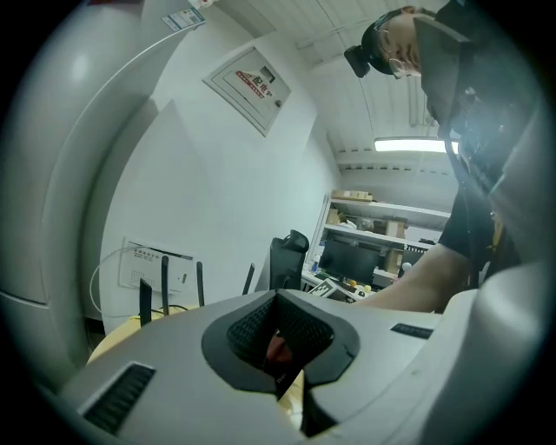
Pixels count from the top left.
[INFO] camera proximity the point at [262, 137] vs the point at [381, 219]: the point at [262, 137]
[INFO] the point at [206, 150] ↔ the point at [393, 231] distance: 226 centimeters
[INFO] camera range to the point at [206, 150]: 52 centimeters
